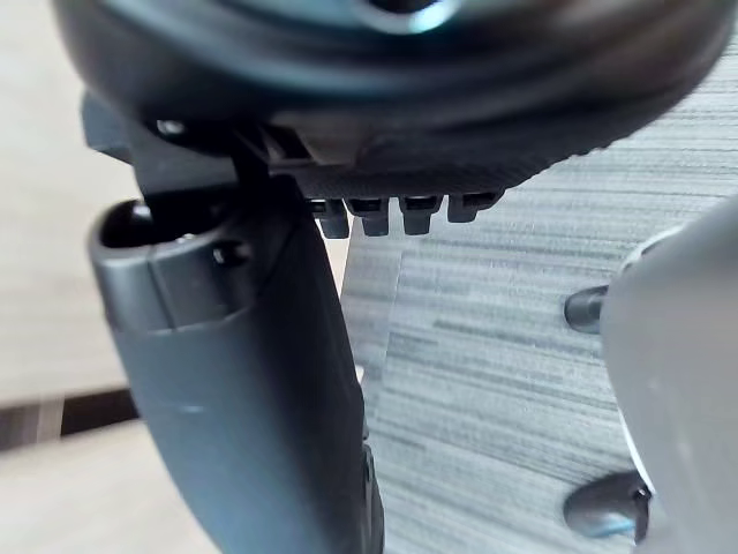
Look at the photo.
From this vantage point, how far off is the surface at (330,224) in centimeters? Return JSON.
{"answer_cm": 11.6}

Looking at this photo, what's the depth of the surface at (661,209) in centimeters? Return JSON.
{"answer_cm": 49.4}

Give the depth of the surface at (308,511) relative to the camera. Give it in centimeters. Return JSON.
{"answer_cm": 6.4}

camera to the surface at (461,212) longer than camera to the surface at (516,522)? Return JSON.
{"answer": false}

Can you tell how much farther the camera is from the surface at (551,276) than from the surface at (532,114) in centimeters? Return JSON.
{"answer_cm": 49.3}

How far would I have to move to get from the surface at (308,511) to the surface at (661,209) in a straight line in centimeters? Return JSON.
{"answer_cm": 61.7}

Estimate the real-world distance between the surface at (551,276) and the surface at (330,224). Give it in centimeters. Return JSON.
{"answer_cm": 51.5}

